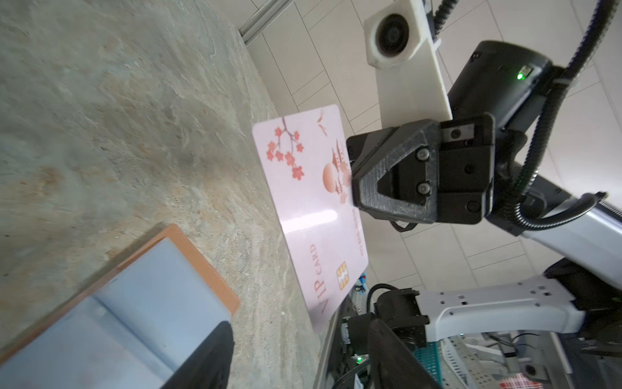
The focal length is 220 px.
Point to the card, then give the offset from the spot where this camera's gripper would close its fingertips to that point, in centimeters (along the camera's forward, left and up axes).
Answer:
(305, 216), offset (-0.2, -0.1, 4.6)

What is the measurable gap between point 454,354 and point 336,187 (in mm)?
814

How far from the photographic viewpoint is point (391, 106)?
6.62 inches

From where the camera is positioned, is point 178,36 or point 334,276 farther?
point 178,36

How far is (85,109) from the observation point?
0.178m

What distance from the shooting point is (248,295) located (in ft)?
0.830

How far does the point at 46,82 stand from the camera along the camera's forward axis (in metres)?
0.162

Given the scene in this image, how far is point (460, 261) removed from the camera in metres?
0.649

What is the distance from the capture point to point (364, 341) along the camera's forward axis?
0.377 m

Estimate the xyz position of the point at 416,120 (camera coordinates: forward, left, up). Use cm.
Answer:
(16.2, -8.6, 5.9)

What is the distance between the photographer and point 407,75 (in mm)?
153

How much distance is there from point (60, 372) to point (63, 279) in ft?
0.153

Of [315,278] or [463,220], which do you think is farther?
[463,220]

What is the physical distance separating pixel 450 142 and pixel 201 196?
24.2 centimetres

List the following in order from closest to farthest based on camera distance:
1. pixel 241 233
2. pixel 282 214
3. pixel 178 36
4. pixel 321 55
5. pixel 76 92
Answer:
pixel 282 214 < pixel 76 92 < pixel 241 233 < pixel 178 36 < pixel 321 55

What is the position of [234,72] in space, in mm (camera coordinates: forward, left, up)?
(459, 143, 260)

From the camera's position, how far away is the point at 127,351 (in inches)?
5.44

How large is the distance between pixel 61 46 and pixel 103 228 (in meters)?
0.152
